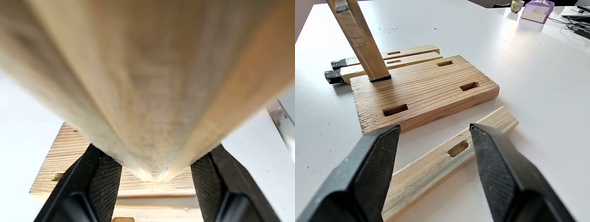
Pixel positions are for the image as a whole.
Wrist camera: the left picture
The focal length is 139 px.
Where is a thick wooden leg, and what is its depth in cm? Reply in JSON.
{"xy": [147, 82], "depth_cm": 3.9}
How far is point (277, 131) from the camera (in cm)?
23.6
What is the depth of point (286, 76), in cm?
3.9
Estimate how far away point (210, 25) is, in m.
0.03
